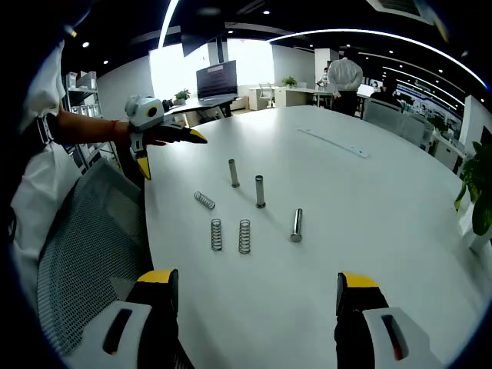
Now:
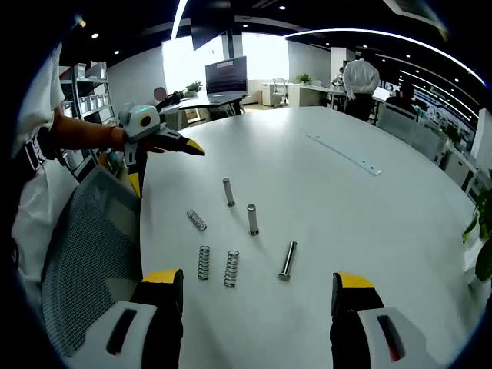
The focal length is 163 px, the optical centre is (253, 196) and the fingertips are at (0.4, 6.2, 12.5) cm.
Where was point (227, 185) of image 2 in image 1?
[233, 166]
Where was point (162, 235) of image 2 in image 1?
[170, 217]
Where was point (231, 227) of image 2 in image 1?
[238, 204]
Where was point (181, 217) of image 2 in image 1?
[188, 199]
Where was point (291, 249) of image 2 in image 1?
[298, 215]
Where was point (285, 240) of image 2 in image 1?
[291, 209]
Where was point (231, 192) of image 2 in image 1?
[235, 172]
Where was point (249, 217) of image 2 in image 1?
[256, 188]
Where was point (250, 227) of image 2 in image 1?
[258, 201]
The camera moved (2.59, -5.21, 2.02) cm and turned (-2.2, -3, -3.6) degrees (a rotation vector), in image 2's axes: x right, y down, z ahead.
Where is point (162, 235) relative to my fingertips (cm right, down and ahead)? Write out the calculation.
Same point in image 1: (170, 217)
Lens distortion: too large to triangulate
Depth: about 25.7 cm
Right of the camera: about -16.4 cm
Down from the camera: about 7.1 cm
From the fingertips = (right, down, depth) - fingertips = (-16.4, 7.1, 25.7) - (0.4, 6.2, 12.5) = (-16.8, 0.9, 13.2) cm
Between the fingers? no
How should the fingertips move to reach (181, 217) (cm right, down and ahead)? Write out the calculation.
Same point in image 1: (188, 199)
Lens distortion: small
Corrected for the turn = (188, 199) rotated by (2.2, 3, 3.6) degrees = (198, 189)
Disparity in y = 189 - 217 = -28 px
Pixels from centre = 189 - 196 = -7 px
Depth = (focal length * move down - pixels from centre * move ahead) / disparity = (163 * (-5.21) - (-7) * 2.02) / (-28) = (-849.23 - (-14.14)) / (-28) = -835.09 / (-28) = 29.8 cm
Right of the camera: about -14.2 cm
Down from the camera: about 4.1 cm
From the fingertips = (right, down, depth) - fingertips = (-14.2, 4.1, 29.8) - (0.4, 6.2, 12.5) = (-14.6, -2.1, 17.3) cm
Between the fingers? no
